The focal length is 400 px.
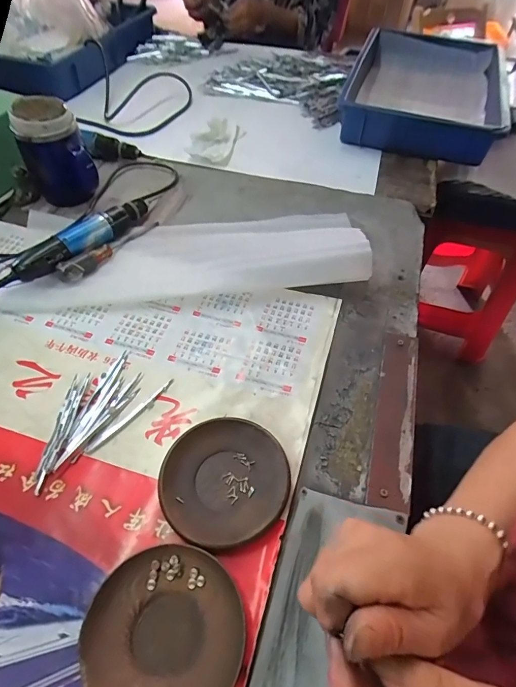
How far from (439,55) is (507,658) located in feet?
3.659

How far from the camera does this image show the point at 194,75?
0.995 metres

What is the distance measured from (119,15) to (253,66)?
1.512 feet

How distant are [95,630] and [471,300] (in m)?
1.514

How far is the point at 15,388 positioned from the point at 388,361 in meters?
0.411

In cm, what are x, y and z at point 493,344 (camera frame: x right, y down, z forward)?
(69.9, 0.4, 119.1)

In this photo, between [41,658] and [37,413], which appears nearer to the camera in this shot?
[41,658]

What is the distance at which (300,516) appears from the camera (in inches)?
13.61

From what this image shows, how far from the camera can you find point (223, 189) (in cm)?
66.0

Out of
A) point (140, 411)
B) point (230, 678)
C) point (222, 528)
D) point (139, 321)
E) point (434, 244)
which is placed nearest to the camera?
point (230, 678)

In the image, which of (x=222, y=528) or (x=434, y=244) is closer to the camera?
(x=222, y=528)

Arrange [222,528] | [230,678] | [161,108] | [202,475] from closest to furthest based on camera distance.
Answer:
[230,678]
[222,528]
[202,475]
[161,108]

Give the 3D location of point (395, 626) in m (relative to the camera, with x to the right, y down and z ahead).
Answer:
(0.065, 0.134, 0.190)

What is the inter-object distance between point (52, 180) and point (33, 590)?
1.750ft

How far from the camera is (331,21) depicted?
1.323 metres

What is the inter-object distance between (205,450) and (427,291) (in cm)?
125.6

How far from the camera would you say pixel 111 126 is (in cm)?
81.0

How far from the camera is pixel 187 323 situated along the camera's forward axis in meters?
0.488

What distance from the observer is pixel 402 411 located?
413mm

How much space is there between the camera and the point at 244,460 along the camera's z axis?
378mm

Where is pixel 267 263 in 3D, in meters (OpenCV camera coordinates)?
(0.013, -0.103, 0.512)

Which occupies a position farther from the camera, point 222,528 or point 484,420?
point 484,420

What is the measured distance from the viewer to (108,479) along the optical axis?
1.222ft
